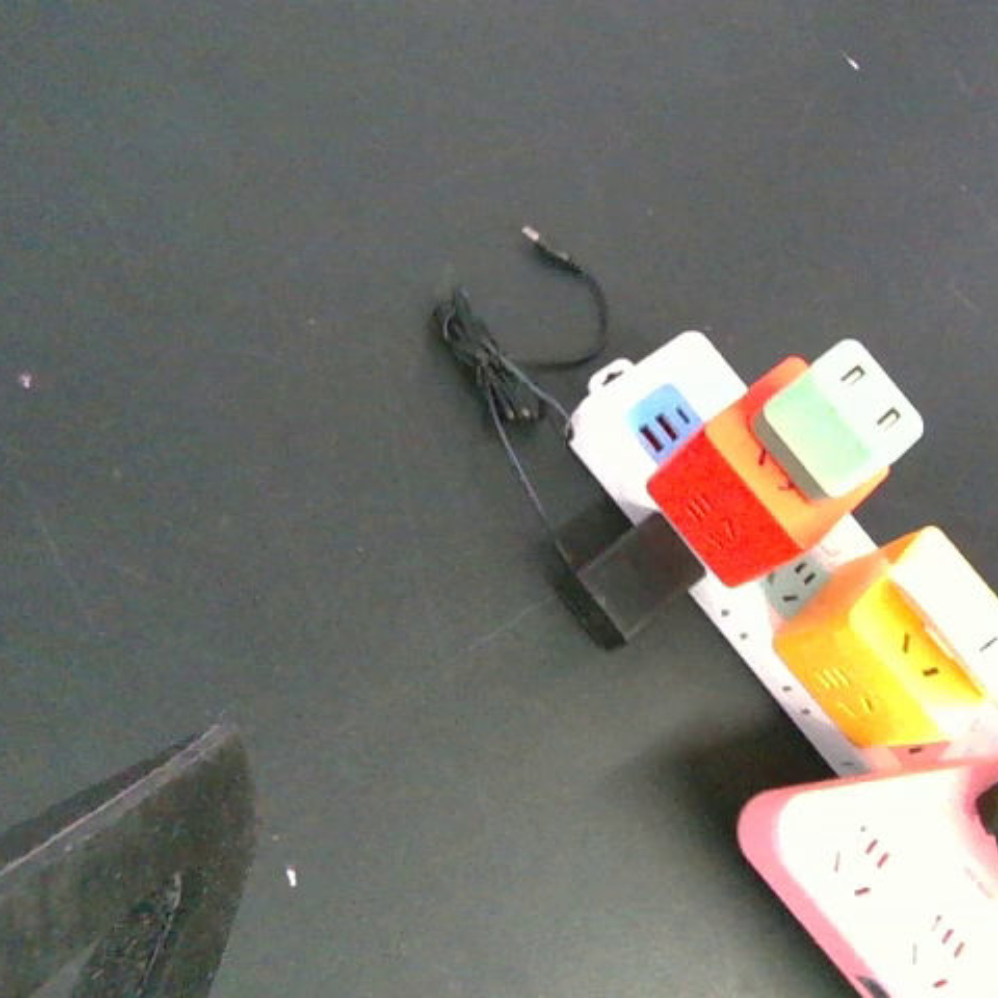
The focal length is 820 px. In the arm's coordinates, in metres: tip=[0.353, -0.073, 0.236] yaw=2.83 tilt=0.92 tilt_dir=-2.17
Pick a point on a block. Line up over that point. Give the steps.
Block: at (841, 425)
Going straight down, the gripper lands at: (409, 837)
Offset right in the picture ≈ 0.112 m
Offset up in the picture ≈ 0.125 m
Picture right, in the arm's axes = (cos(yaw), sin(yaw)) = (cos(2.83), sin(2.83)) = (-0.952, 0.307)
Picture up, in the arm's axes = (-sin(yaw), cos(yaw)) = (-0.307, -0.952)
Move = offset right · picture right + offset up · picture up = 0.112 · (-0.952, 0.307) + 0.125 · (-0.307, -0.952) = (-0.145, -0.085) m
Goal = tip + move = (0.353, -0.073) + (-0.145, -0.085) = (0.208, -0.158) m
Distance to move = √((-0.145)² + (-0.085)²) = 0.168 m
Already lined up (within 0.02 m)? 0.168 ≥ 0.02, so no
